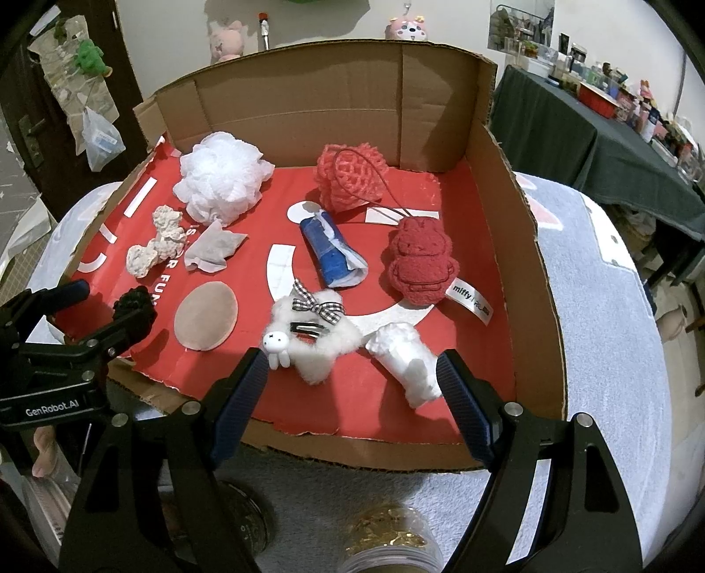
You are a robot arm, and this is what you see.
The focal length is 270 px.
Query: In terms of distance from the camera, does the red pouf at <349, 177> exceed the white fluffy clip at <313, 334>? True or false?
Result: True
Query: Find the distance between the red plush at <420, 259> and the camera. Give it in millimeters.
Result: About 168 mm
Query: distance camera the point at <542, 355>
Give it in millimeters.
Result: About 96 mm
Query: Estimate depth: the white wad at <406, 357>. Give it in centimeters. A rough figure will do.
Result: About 14 cm
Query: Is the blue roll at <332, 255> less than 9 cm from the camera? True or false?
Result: False
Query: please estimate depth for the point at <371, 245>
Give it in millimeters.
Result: About 215 mm
